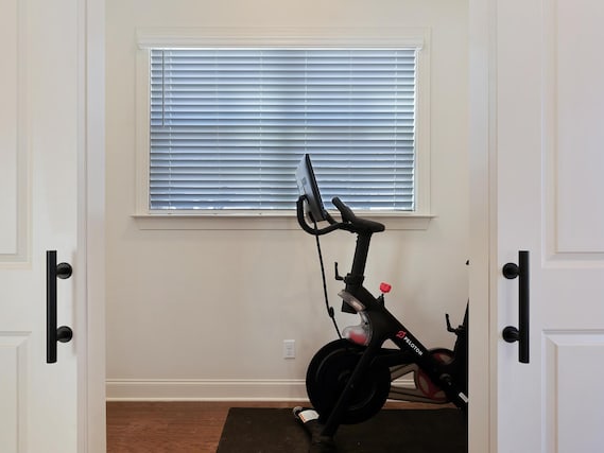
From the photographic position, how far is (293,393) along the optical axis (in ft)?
7.44

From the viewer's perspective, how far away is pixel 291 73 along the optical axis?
228cm

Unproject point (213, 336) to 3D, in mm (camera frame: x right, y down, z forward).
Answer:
(-580, 723, 2265)

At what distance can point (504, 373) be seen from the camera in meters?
1.03

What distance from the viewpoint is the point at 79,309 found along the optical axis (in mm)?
976

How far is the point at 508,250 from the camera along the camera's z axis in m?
1.03

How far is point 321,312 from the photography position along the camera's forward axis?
2.29 metres

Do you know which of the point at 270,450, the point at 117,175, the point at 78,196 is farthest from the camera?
the point at 117,175

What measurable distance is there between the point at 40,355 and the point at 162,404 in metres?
1.46

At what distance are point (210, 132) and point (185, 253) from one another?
81cm

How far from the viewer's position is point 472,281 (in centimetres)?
110

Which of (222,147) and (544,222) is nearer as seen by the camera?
(544,222)

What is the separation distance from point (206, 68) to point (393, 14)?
126 centimetres

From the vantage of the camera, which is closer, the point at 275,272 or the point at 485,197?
the point at 485,197

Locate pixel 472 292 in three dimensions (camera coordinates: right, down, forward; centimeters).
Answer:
(52, 20, 110)

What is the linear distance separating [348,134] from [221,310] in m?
1.43

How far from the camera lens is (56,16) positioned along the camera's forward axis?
952mm

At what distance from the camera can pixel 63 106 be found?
3.14 feet

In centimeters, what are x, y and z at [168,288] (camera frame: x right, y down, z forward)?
(-88, 40, 225)

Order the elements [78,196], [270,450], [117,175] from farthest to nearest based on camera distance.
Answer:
[117,175], [270,450], [78,196]

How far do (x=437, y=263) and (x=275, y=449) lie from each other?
1.47 meters

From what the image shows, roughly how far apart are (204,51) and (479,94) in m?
1.81

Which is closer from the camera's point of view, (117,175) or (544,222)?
(544,222)
